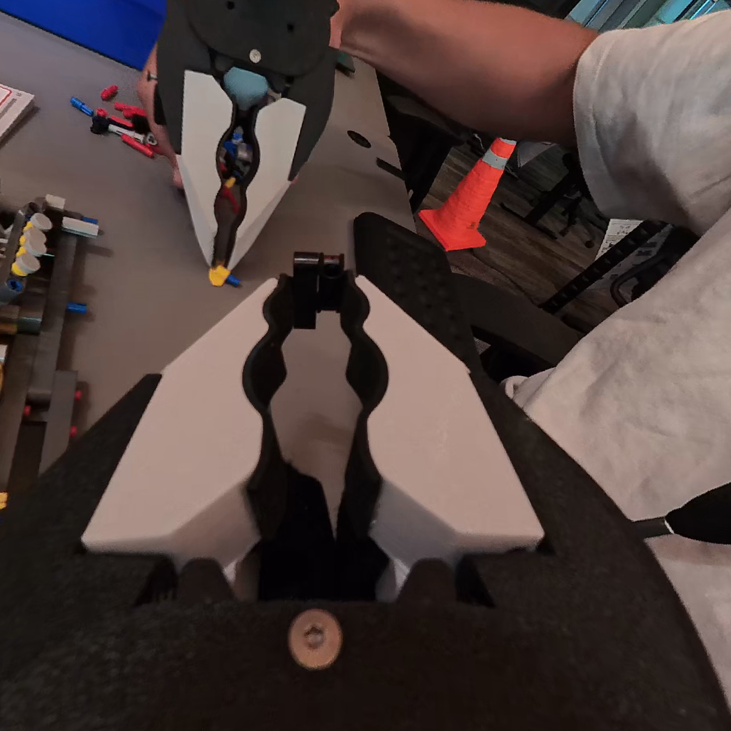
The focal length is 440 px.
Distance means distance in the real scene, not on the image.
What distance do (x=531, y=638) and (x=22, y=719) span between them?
0.054 metres

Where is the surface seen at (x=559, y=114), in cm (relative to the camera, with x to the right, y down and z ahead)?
(15.7, -21.1, 36.8)

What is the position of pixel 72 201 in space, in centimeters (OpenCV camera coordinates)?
(-17.0, -9.6, 23.1)

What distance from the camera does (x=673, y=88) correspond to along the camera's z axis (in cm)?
31.6

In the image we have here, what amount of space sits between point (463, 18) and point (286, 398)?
0.987 feet

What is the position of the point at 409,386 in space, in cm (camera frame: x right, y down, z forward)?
(0.8, 0.4, 9.5)

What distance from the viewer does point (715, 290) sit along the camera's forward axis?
286mm

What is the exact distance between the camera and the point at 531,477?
0.078 meters

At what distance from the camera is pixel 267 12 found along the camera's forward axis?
0.659 ft

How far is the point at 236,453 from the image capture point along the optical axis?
0.076 metres

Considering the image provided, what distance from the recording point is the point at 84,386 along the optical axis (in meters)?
0.178

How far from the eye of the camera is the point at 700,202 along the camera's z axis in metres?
0.340

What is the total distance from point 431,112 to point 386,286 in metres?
0.855

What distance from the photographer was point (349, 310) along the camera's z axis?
0.425 feet

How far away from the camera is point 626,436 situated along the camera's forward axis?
29.0cm
